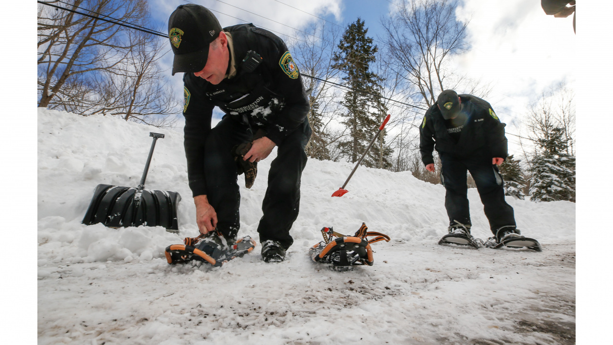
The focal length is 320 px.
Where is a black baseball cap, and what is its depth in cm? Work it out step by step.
Position in the image: (191, 37)
Edge pixels: (185, 72), (196, 5)
Apparent size = sqrt((196 - 185)^2 + (72 - 5)^2) = 68 px
Real size: about 25.2 cm
Depth = focal length * real size / apparent size = 320 * 25.2 / 68 = 118.6 cm
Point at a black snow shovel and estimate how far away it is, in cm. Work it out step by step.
Position in the image: (134, 204)
Edge pixels: (87, 209), (179, 198)
Apparent size = sqrt((179 - 87)^2 + (209 - 198)^2) = 93 px
Real size: about 53.9 cm
Depth = focal length * real size / apparent size = 320 * 53.9 / 93 = 185.5 cm
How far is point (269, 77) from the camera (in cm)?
137.5
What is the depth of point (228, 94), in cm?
135.5
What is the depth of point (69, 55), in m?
2.02
